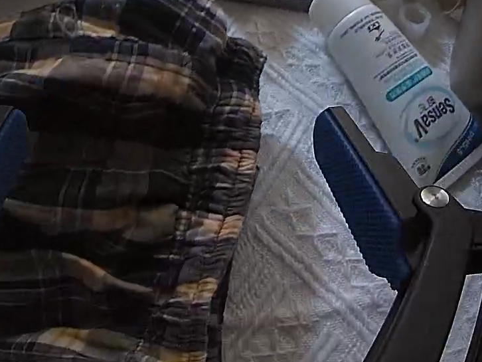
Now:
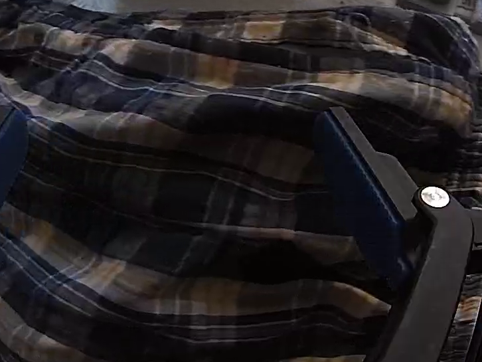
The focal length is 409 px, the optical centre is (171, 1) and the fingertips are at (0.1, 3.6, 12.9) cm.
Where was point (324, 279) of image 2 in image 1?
[54, 249]
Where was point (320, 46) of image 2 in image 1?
[38, 38]
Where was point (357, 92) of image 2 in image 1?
[46, 75]
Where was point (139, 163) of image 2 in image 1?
out of view
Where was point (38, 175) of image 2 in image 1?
out of view
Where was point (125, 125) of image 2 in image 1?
out of view
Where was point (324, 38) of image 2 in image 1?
[40, 31]
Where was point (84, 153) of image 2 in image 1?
out of view
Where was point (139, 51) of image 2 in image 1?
out of view
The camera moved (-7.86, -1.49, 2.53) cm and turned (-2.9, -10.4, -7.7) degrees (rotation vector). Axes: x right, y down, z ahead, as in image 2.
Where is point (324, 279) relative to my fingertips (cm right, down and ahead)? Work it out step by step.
Match in image 1: (54, 249)
Lens distortion: too large to triangulate
Depth ≈ 10.4 cm
Right of the camera ≈ 5.0 cm
Down from the camera ≈ 9.1 cm
Offset = (right, down, depth) − fingertips = (5.0, 9.1, 10.4) − (0.1, 3.6, 12.9) = (4.9, 5.5, -2.5) cm
Would closing now pinch that exact spot? no
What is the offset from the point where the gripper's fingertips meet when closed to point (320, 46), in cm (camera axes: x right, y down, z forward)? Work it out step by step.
Match in image 1: (38, 38)
Lens distortion: small
Corrected for the turn = (38, 38) rotated by (2.9, 10.4, 7.7) degrees = (114, 4)
Parallax in x = 114 − 320 = -206 px
Pixels from centre = 114 − 171 = -57 px
Depth = (focal length × move right − pixels from centre × move ahead) / parallax = (409 × (-7.86) − (-57) × 2.53) / (-206) = (-3214.74 − (-144.21)) / (-206) = -3070.53 / (-206) = 14.9 cm
Right of the camera ≈ 5.7 cm
Down from the camera ≈ 1.7 cm
Offset = (right, down, depth) − fingertips = (5.7, 1.7, 14.9) − (0.1, 3.6, 12.9) = (5.6, -1.9, 2.0) cm
Would closing now pinch that exact spot? no
